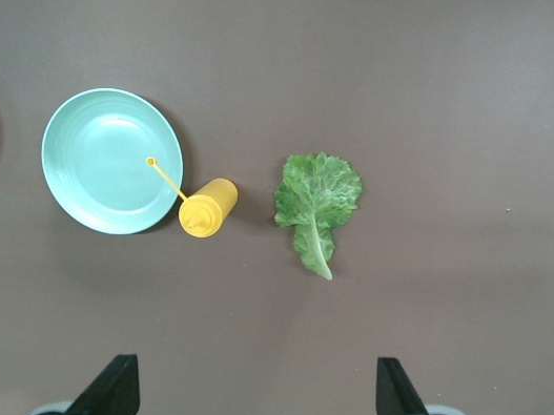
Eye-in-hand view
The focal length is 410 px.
The picture puts point (192, 179) at a depth of 0.581 m.
Of the two, point (394, 130) and point (232, 367), the farther is point (232, 367).
The 3D distance between point (186, 247) and point (232, 367) comes to 0.206 m.
From where the picture was taken, point (23, 80) is about 0.574 m away.
The scene depth at point (111, 241) is 0.610 m.
